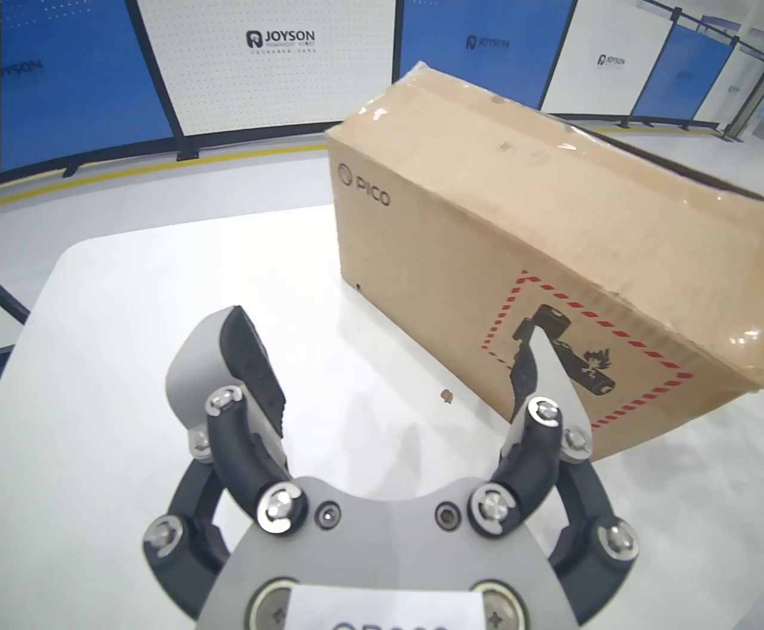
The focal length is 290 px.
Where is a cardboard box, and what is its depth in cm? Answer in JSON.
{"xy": [481, 215], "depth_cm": 16.8}
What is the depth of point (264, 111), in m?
1.940
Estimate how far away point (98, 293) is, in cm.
32.7
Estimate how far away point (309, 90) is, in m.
1.950
